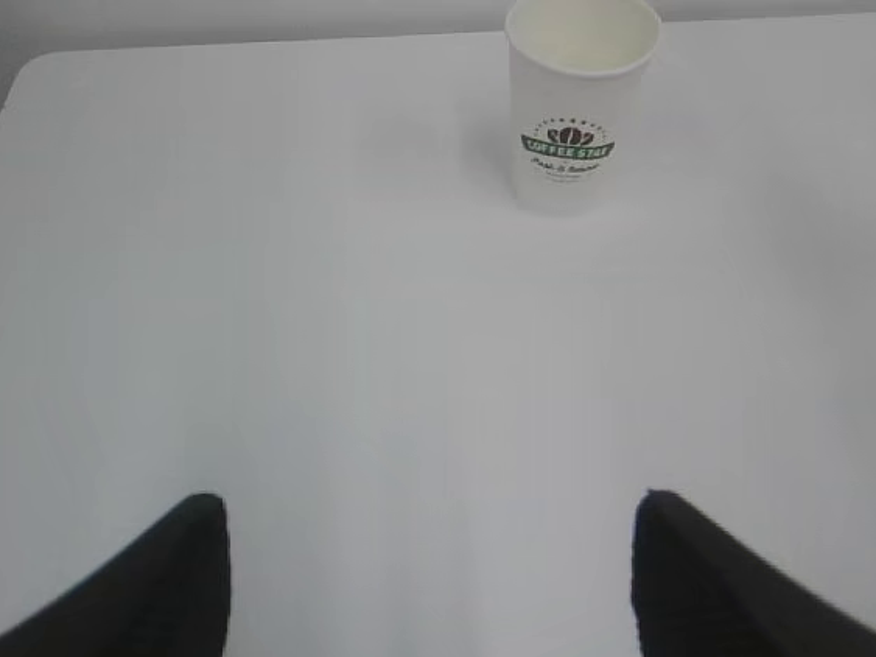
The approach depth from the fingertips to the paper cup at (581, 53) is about 40.5 centimetres.
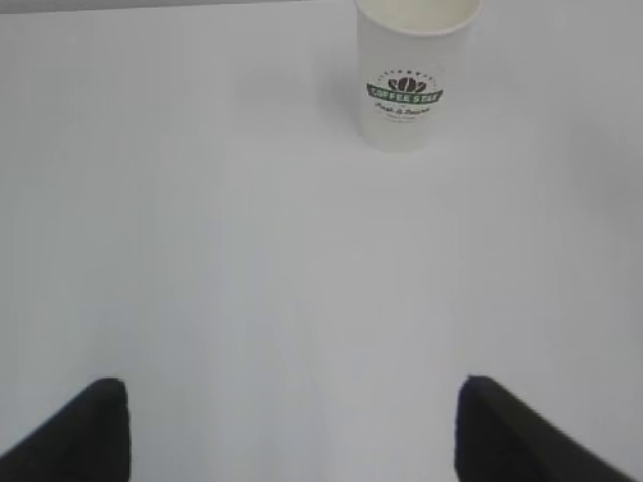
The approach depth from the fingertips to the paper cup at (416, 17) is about 40.5 centimetres.
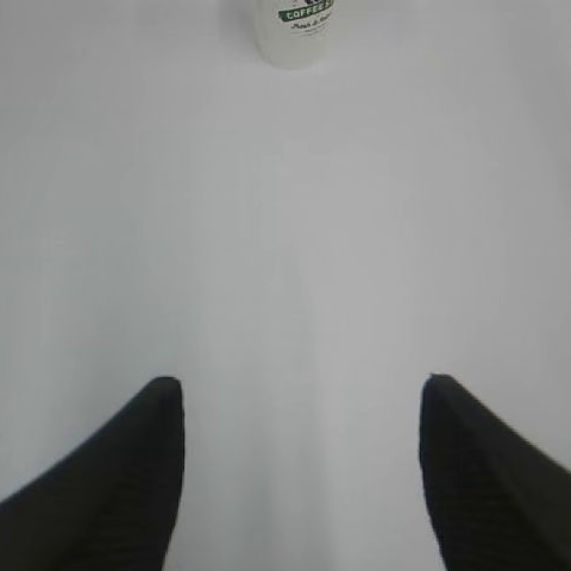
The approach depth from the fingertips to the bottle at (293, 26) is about 39.4 centimetres.
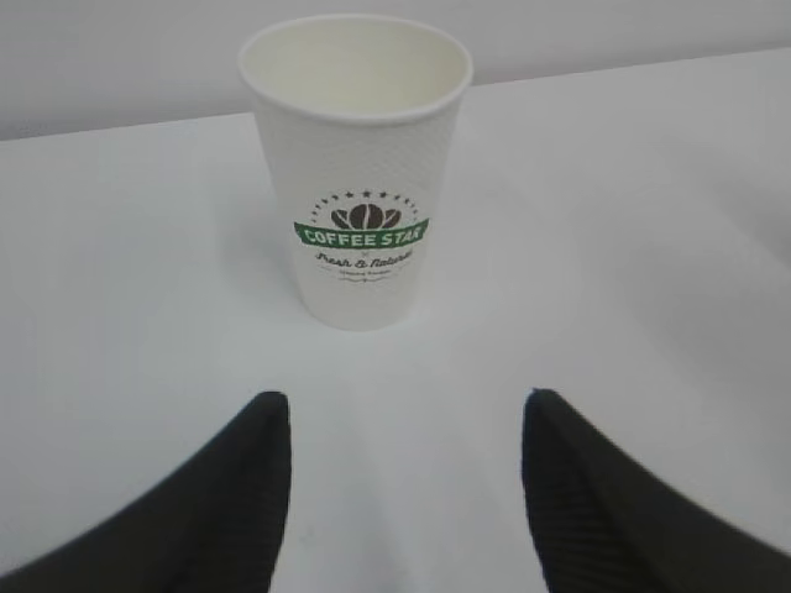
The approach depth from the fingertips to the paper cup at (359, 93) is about 18.0 centimetres.
